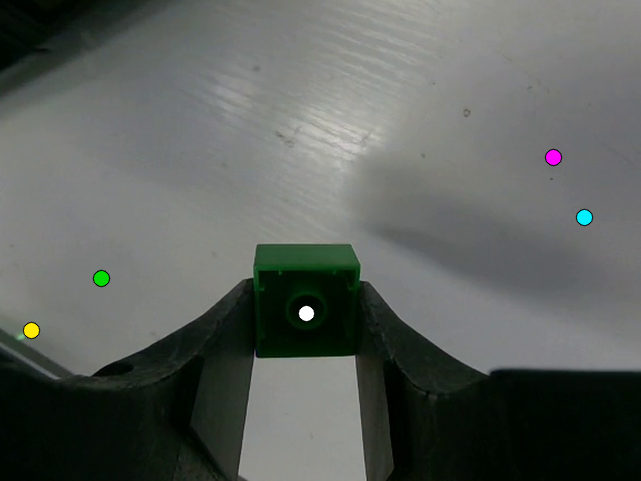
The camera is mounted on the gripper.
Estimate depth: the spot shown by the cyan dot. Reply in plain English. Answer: Relative to the camera, the spot shown by the cyan dot sits at a depth of 6.4 in.
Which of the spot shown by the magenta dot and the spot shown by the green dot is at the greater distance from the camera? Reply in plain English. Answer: Of the spot shown by the magenta dot and the spot shown by the green dot, the one farther from the camera is the spot shown by the green dot.
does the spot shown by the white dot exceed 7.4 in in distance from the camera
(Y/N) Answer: N.
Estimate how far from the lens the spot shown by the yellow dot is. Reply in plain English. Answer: The estimated depth of the spot shown by the yellow dot from the camera is 12.6 in.
